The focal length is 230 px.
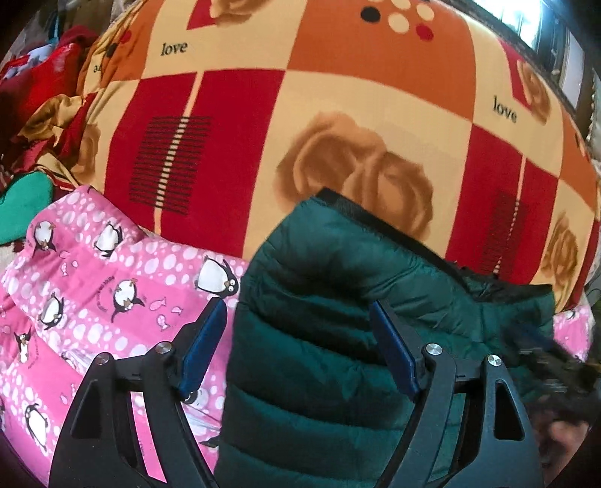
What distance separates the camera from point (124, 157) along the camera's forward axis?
26.6 centimetres

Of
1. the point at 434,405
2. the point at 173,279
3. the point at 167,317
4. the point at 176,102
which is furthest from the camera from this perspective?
the point at 176,102

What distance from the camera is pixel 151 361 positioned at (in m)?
0.063

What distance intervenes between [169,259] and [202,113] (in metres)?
0.200

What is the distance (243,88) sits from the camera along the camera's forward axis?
0.246 meters

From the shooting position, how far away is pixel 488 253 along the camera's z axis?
261mm

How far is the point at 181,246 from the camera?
27.0cm

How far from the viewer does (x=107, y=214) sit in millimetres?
256

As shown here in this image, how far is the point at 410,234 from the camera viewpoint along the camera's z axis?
0.867 feet

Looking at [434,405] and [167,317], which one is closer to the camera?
[434,405]

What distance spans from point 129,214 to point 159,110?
0.541 ft

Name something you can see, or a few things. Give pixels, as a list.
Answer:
- pink penguin sheet (94, 285)

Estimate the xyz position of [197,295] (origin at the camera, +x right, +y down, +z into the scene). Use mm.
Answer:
(-109, 54, 233)

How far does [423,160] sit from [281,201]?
0.184 m

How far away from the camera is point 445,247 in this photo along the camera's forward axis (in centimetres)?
26.5

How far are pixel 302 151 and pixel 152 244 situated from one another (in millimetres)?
225

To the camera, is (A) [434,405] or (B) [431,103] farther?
(B) [431,103]

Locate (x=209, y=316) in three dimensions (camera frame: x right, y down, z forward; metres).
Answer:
(-0.040, 0.032, 0.097)
